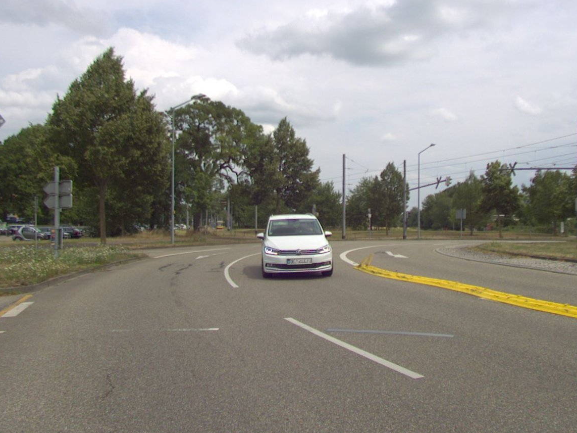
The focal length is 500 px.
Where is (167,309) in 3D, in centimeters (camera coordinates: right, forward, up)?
(-218, 910, -165)

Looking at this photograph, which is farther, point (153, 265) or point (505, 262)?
point (153, 265)

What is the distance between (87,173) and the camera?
107 ft

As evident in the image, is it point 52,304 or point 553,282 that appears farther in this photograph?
point 553,282

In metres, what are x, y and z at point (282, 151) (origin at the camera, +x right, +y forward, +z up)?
(-0.53, 47.01, 5.90)

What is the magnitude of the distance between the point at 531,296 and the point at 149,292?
8235 mm

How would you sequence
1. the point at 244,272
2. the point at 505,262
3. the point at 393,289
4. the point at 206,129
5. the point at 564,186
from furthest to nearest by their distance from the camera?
the point at 564,186, the point at 206,129, the point at 505,262, the point at 244,272, the point at 393,289

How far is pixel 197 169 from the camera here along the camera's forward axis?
49.4 metres

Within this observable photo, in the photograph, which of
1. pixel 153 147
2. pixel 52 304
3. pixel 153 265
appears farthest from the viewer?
pixel 153 147

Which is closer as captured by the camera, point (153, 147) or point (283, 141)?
point (153, 147)

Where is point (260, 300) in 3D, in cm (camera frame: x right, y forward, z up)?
(-56, 1001, -162)

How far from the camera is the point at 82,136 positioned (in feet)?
95.9

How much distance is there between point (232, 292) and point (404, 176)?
4716 centimetres

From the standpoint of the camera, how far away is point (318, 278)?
1376 centimetres

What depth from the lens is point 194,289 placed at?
40.3 feet

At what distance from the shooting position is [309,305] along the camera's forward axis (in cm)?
933

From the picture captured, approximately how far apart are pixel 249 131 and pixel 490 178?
31328 millimetres

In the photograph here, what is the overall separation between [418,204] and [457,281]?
150ft

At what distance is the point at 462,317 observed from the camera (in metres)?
7.83

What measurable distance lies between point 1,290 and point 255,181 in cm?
3555

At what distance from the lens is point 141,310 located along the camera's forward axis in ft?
30.0

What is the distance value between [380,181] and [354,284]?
186 feet

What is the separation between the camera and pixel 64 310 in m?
9.31
